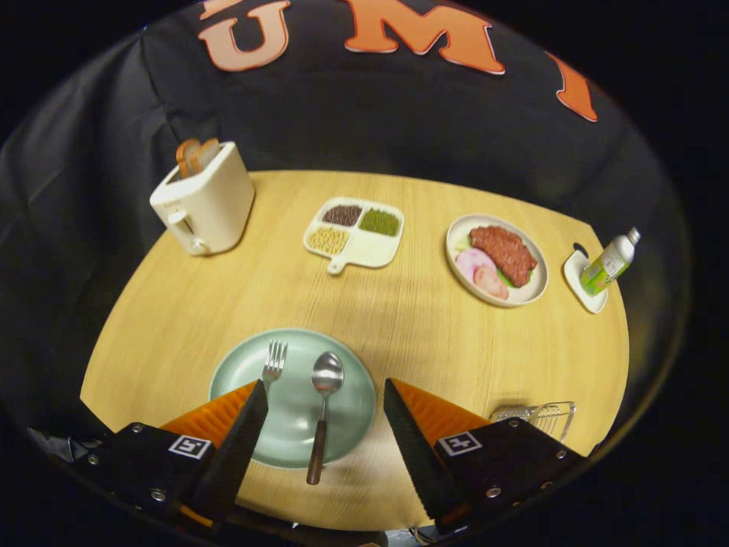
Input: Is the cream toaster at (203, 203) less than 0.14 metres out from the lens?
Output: Nope
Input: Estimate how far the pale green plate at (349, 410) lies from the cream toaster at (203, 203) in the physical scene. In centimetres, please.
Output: About 39.7 centimetres
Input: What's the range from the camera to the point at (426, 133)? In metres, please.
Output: About 0.522 metres
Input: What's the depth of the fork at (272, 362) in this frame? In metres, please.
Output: About 0.284 metres
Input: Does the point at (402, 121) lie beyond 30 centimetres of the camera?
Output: Yep
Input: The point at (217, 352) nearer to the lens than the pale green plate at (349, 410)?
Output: Nope
